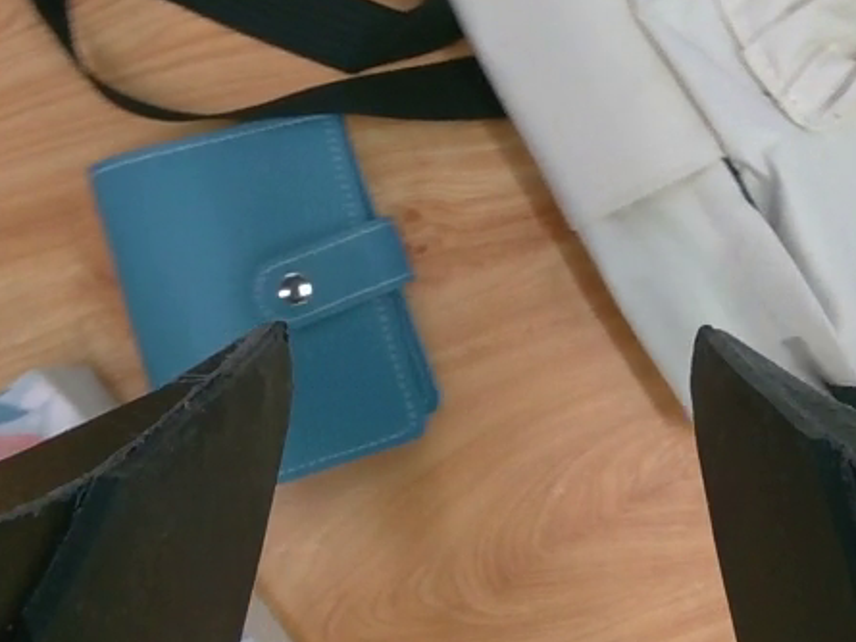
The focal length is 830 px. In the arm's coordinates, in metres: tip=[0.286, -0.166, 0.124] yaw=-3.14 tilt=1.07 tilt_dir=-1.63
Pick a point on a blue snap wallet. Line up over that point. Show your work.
Blue snap wallet: pixel (266, 296)
Going straight down, the gripper lands at: (449, 362)
Error right in the image ~ -0.054 m
Error up in the image ~ 0.017 m
Image right, in the arm's axes = (cos(yaw), sin(yaw)) = (cos(-3.14), sin(-3.14)) = (-1.000, -0.002)
Image up, in the arm's axes = (-sin(yaw), cos(yaw)) = (0.002, -1.000)
Move = error right * image right + error up * image up = -0.054 * (-1.000, -0.002) + 0.017 * (0.002, -1.000) = (0.054, -0.017) m
New position = tip + move = (0.286, -0.166) + (0.054, -0.017) = (0.340, -0.183) m
Distance to move = sqrt(0.054**2 + (-0.017)**2) = 0.057 m
Lined up to begin with (within 0.02 m)? 0.057 >= 0.02, so no
